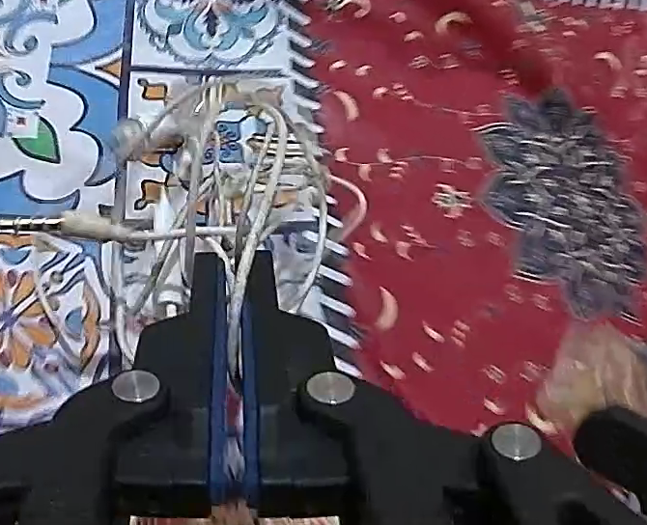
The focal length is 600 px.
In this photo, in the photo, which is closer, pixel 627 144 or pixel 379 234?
pixel 379 234

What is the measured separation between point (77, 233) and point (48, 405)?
56 mm

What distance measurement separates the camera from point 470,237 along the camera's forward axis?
0.216 meters

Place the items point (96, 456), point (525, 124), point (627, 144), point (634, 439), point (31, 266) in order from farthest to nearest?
point (627, 144), point (525, 124), point (31, 266), point (634, 439), point (96, 456)

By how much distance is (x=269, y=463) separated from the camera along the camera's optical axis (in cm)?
7.8

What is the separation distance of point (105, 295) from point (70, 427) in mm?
102

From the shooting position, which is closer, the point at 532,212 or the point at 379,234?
the point at 379,234

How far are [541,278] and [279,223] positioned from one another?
10.3cm

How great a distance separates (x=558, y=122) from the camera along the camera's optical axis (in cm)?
25.7

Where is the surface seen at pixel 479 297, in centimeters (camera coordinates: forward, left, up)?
(20.8, -5.6, -1.4)

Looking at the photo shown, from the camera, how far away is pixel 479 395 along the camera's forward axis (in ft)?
0.634

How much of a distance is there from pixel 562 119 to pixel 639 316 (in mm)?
100

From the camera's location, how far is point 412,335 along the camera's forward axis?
0.195m

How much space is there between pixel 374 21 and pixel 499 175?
83 millimetres

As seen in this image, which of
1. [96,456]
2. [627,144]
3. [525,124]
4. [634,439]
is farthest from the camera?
[627,144]

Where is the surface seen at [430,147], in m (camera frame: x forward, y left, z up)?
(0.227, -0.042, 0.044)

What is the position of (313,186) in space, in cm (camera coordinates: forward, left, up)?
(20.5, 0.3, 2.6)

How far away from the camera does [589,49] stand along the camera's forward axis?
0.918 feet

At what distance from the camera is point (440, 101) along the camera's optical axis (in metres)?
0.238

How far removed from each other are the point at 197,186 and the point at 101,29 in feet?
0.255

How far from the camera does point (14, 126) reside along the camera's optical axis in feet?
0.594

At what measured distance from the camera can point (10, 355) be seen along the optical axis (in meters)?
0.157

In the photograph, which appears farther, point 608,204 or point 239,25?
point 608,204
